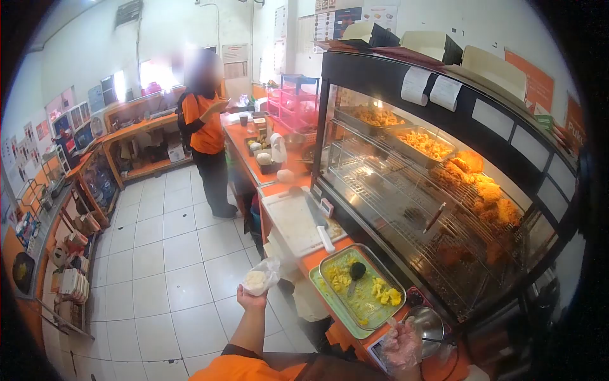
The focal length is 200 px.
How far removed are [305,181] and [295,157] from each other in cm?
23.4

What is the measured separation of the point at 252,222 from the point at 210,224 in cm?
43.9

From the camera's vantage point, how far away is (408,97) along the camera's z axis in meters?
0.334

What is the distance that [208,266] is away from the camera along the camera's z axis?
1463 millimetres

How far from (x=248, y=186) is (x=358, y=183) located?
1150mm

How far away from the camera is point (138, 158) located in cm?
221.1

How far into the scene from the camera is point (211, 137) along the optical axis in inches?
54.17

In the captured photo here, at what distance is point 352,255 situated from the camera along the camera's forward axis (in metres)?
0.661

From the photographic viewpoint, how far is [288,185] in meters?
0.984

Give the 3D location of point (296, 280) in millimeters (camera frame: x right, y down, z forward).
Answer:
(23, 515, 1023)

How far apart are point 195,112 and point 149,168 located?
6.451 feet

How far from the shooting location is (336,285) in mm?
571

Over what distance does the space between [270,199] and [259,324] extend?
560mm

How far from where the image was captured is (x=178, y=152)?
2.428 m

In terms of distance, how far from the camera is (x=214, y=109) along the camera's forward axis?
1.116 m

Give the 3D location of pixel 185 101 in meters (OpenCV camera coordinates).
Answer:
(-0.701, -0.579, 1.051)

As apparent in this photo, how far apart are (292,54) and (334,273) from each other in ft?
6.139

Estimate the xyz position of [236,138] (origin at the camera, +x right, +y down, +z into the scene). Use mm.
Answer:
(-465, -423, 1541)
